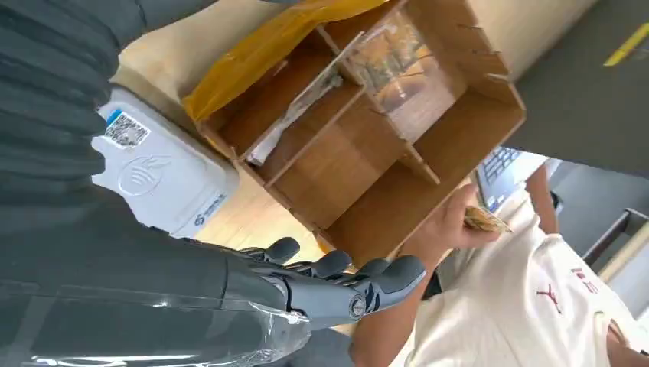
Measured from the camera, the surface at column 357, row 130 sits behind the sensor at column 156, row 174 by 0.04 metres.
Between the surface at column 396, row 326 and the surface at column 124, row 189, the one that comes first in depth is the surface at column 124, row 189.
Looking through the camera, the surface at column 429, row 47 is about 0.30 metres away.
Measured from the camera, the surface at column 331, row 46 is 0.22 metres away.
